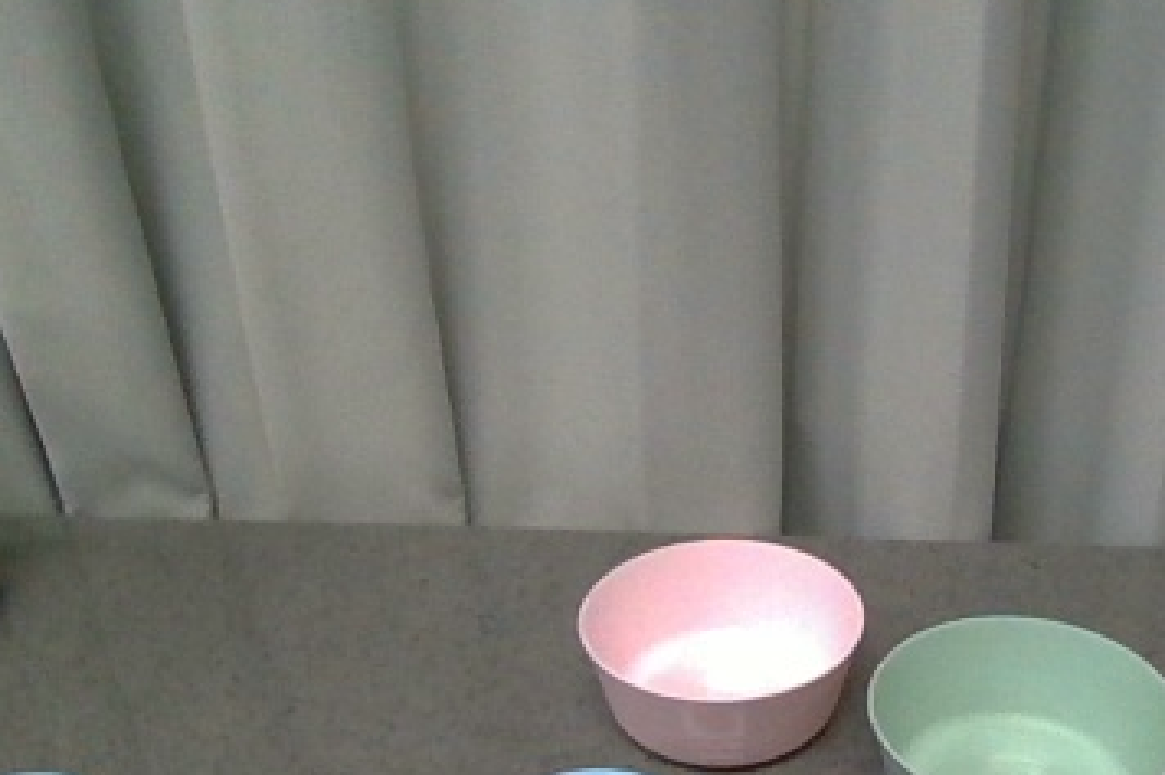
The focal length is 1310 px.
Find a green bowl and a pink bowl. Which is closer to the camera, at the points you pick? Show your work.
Green bowl: at (1032, 737), depth ≈ 54.6 cm
Pink bowl: at (718, 639), depth ≈ 60.9 cm
Compare the depths: 54.6 < 60.9
Answer: green bowl
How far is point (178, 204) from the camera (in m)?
0.63
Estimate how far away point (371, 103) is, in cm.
58.7
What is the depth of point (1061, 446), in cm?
71.1
